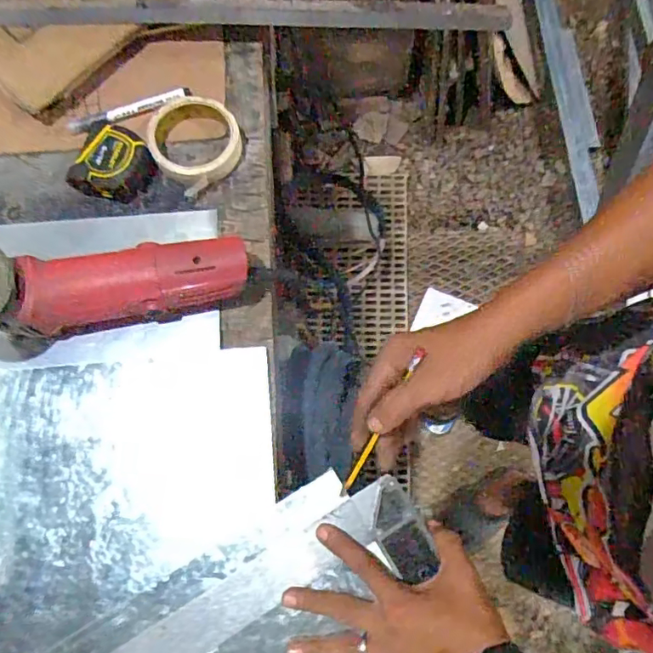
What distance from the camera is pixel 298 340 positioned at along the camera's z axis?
0.539 metres

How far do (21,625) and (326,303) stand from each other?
39.5 cm

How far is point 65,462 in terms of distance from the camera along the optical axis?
1.645 feet

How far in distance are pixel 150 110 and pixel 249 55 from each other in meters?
0.132

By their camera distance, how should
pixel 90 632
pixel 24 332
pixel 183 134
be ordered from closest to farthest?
pixel 90 632 → pixel 24 332 → pixel 183 134

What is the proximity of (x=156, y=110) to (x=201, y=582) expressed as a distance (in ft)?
1.550

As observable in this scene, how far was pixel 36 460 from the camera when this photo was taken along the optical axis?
0.499 meters

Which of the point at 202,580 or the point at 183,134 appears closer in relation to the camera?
the point at 202,580

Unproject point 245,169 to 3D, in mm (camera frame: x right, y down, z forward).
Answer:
(-89, -172, 584)

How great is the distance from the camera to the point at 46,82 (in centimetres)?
58.6

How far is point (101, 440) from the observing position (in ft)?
1.671

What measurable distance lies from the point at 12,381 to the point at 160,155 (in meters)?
0.266

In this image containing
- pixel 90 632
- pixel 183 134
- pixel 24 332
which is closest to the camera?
pixel 90 632

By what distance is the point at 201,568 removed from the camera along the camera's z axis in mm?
474

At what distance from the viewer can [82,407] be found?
1.681ft

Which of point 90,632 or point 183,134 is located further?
point 183,134

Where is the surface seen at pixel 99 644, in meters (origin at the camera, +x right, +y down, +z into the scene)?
(-0.195, 0.272, 0.457)

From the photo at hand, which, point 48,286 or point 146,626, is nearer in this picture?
point 146,626

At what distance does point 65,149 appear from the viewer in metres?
0.601

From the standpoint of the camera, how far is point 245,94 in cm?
60.8

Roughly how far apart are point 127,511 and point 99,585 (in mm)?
64

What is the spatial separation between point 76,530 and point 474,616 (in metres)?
0.352

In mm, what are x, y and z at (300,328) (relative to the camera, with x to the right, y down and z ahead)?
(-26, 2, 544)
